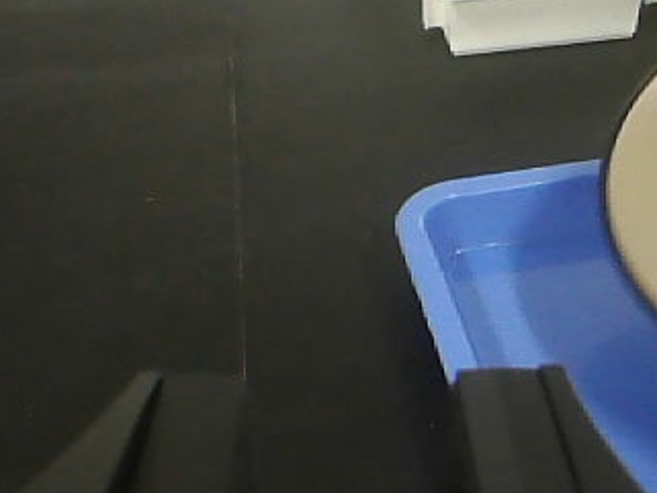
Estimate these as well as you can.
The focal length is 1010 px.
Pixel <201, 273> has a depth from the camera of 53.2 cm.
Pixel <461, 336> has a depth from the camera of 43.5 cm.
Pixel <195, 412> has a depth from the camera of 10.6 cm.
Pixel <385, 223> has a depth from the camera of 55.1 cm.
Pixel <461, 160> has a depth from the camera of 59.3 cm.
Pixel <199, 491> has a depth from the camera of 9.5 cm.
